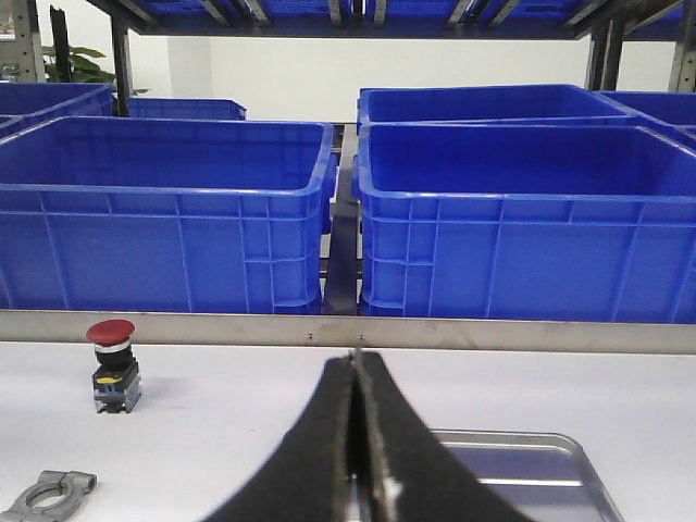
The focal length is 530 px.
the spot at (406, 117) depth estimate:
1086 mm
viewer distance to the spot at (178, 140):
823 mm
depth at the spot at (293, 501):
65 mm
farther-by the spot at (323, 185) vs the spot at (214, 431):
119 mm
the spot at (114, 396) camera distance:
468 mm
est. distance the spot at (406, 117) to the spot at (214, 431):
795 mm
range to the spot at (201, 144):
824 mm
